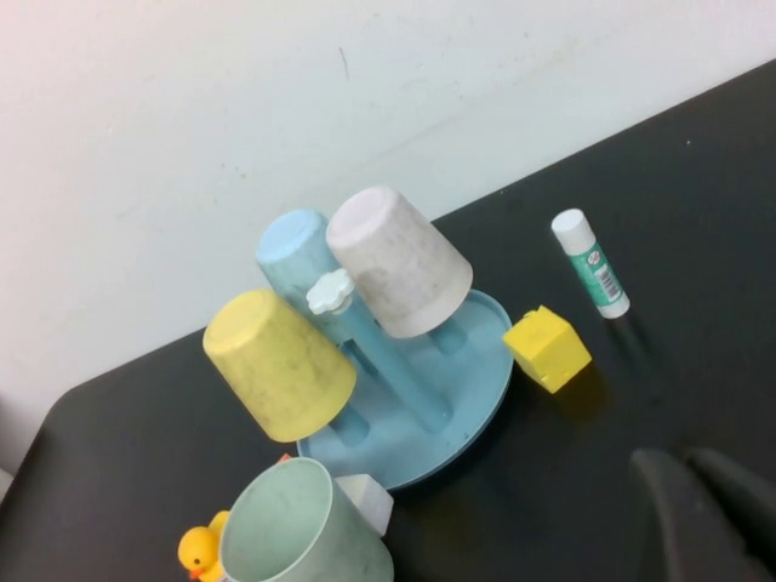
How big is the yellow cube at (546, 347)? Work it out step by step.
Real size ≈ 4.1 cm
Edges: (521, 319), (572, 376)
Size in pixels = √((572 - 521)² + (376 - 319)²) = 76 px
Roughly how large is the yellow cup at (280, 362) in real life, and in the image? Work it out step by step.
Real size ≈ 8.2 cm
Edges: (232, 302), (328, 422)
Size in pixels = √((328 - 232)² + (422 - 302)²) = 154 px
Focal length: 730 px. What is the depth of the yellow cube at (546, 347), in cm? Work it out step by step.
Depth = focal length · real size / size in pixels = 730 · 4.1 / 76 = 39.4 cm
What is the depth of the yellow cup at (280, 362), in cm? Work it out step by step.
Depth = focal length · real size / size in pixels = 730 · 8.2 / 154 = 38.9 cm
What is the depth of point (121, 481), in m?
0.586
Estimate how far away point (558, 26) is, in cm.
48.9
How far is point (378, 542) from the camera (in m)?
0.377
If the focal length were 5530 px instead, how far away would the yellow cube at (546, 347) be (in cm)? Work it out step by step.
Depth = focal length · real size / size in pixels = 5530 · 4.1 / 76 = 298.3 cm
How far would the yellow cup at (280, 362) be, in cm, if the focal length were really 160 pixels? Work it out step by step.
Depth = focal length · real size / size in pixels = 160 · 8.2 / 154 = 8.5 cm
